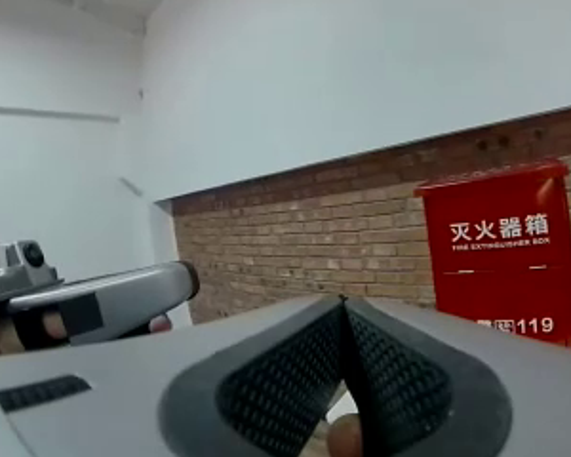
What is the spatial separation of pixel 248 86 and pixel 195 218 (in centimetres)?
112.7

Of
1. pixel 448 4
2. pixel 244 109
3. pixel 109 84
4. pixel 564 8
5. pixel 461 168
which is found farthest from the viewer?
pixel 109 84

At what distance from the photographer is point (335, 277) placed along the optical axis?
137.4cm

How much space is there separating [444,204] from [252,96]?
109.8 cm

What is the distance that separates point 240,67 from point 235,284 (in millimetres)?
1319

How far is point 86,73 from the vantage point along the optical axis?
2016mm

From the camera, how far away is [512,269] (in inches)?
21.17

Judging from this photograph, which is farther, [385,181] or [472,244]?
[385,181]

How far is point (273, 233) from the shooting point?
5.282 feet

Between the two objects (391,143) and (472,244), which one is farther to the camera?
(391,143)

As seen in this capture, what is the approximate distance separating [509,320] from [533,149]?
22.28 inches

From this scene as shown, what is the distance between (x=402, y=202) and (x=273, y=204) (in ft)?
2.374

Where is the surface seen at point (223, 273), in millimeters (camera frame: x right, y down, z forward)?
(-411, 301, 2015)

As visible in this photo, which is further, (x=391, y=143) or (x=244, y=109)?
(x=244, y=109)

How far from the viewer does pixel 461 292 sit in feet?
2.077

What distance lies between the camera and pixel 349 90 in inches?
38.36

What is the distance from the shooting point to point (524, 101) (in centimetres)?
58.4

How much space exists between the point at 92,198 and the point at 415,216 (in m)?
2.281

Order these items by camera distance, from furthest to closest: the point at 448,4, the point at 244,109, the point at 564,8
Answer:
the point at 244,109
the point at 448,4
the point at 564,8

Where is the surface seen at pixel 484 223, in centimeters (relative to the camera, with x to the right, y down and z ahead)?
(44.0, 1.2, 56.0)

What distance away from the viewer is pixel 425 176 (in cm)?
97.9

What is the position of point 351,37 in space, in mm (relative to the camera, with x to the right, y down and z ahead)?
(230, -724, 914)

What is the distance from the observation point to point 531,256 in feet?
1.646
